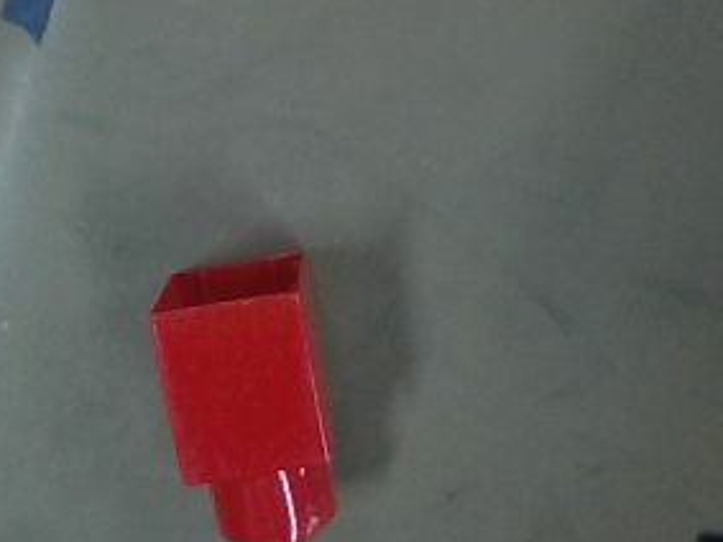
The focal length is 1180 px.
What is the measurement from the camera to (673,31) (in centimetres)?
24.7

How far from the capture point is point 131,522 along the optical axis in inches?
10.94

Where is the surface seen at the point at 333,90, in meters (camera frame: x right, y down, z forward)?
(-0.006, -0.038, 0.250)

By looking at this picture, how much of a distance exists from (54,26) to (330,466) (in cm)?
11.0

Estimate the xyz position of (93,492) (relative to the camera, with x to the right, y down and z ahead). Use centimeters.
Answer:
(-6.2, 5.1, 27.6)

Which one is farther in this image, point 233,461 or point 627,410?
point 627,410

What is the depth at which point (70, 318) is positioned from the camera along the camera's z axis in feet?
0.866

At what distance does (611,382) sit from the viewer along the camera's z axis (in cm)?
26.8

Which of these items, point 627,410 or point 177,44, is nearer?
point 177,44

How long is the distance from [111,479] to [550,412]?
0.100 meters

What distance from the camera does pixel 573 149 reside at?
0.832ft

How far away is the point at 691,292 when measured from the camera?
26.2 cm

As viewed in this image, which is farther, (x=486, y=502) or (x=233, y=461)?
(x=486, y=502)

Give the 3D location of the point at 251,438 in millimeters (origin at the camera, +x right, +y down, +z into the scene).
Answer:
(-22, 33, 240)

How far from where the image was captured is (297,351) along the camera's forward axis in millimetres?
235

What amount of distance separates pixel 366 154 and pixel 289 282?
3.4cm

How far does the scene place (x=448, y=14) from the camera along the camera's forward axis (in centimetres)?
24.5

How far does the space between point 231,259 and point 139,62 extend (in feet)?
0.156

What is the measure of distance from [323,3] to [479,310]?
0.246 feet

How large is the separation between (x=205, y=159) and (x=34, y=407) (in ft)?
0.232

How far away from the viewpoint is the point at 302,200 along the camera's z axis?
0.257 meters
